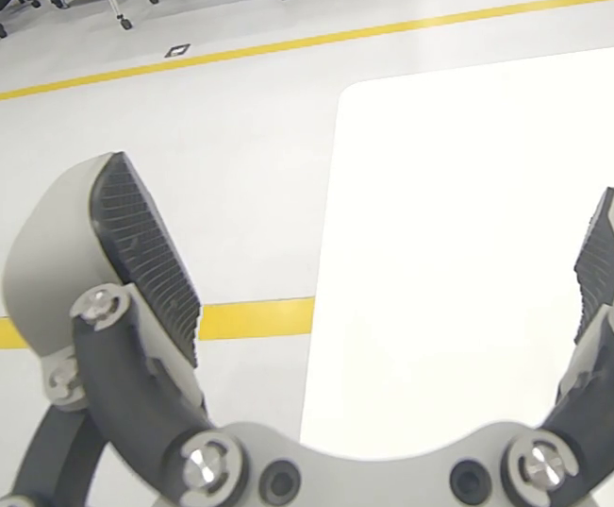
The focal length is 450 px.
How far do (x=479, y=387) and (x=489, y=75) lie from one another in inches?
12.72

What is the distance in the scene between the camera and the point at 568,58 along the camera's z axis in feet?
1.361

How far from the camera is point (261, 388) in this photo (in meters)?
1.140

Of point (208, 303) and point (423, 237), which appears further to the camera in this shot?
point (208, 303)

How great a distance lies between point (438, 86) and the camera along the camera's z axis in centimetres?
44.6

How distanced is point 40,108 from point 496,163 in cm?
267.5

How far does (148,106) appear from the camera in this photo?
7.012 ft

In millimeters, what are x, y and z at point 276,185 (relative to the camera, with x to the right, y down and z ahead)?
(-102, -229, 1552)

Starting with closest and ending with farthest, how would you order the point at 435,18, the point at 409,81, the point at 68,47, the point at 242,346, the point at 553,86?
1. the point at 553,86
2. the point at 409,81
3. the point at 242,346
4. the point at 435,18
5. the point at 68,47

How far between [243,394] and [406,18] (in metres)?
1.789

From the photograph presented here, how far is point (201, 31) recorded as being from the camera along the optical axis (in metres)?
2.509

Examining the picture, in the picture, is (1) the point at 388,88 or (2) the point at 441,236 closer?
(2) the point at 441,236

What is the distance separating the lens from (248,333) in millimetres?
1233

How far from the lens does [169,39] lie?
2560 millimetres

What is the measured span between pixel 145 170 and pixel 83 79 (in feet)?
3.619

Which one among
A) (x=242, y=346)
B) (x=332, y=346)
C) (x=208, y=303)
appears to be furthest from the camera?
(x=208, y=303)

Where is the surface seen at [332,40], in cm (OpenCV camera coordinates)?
(10.8, -101.9, 205.6)

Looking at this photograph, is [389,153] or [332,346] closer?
[332,346]

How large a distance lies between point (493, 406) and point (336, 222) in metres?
0.185

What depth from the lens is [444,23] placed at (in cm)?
188.3

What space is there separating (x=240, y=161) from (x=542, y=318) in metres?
1.502

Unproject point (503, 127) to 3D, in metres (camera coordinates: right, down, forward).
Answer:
(0.181, -0.114, 0.387)

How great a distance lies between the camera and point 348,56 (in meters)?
1.923
